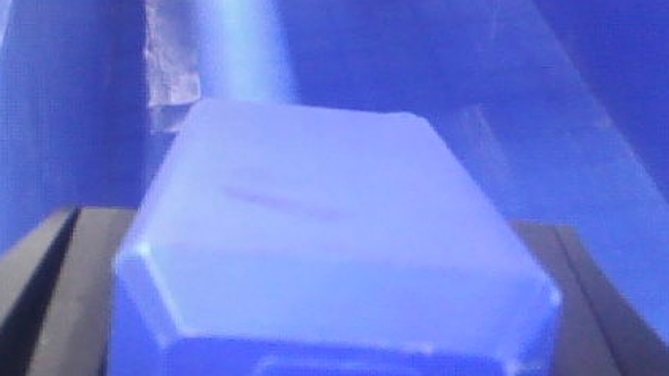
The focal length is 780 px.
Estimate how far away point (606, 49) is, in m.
0.487
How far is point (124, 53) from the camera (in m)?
0.542
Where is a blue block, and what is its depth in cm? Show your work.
Pixel: (336, 319)
Edge pixels: (118, 307), (553, 326)
Size in pixels = √((553 - 118)² + (326 - 307)²) = 435 px
Physical size ≈ 4.0 cm
Distance = focal length × physical size / size in pixels = 780 × 4.0 / 435 = 7.2 cm
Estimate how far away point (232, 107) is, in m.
0.115
